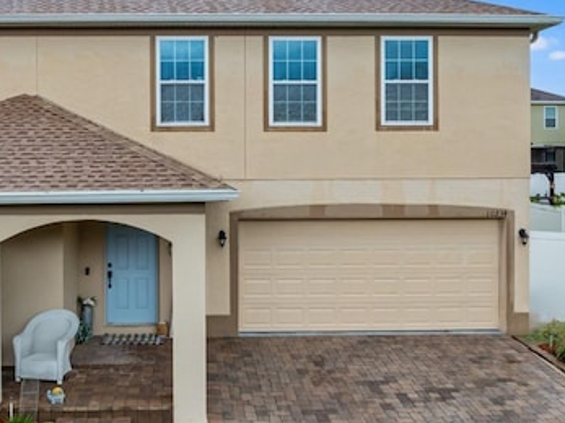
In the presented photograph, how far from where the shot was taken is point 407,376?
435 inches

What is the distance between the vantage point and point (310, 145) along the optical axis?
1325 centimetres

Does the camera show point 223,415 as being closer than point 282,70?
Yes

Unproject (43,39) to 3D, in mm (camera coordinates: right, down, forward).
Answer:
(-4844, -3494, 12217)

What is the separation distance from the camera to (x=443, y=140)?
13.7 meters

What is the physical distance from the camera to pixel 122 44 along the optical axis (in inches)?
494

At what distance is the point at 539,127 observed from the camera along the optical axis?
45.1 meters

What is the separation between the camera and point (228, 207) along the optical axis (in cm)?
1301

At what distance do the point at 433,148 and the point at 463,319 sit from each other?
145 inches

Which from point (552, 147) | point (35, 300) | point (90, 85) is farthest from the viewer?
point (552, 147)

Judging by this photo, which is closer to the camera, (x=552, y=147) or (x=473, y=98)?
(x=473, y=98)

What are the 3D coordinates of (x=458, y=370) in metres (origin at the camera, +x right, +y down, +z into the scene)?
(3.02, 2.78, 11.52)

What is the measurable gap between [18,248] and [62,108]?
3.35m

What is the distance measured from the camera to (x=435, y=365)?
38.5 feet

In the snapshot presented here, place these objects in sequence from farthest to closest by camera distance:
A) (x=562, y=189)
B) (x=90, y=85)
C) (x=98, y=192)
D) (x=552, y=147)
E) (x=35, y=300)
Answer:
(x=552, y=147)
(x=562, y=189)
(x=90, y=85)
(x=35, y=300)
(x=98, y=192)

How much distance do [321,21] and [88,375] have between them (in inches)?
320

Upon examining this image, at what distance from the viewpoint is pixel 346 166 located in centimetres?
1339

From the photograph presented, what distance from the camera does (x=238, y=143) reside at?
513 inches

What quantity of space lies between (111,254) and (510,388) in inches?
301

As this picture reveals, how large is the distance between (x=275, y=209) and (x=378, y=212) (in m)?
2.14

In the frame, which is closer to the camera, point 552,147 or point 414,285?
point 414,285

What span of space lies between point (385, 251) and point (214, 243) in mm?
3640

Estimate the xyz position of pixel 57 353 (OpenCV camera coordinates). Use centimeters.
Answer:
(-342, 218, 919)
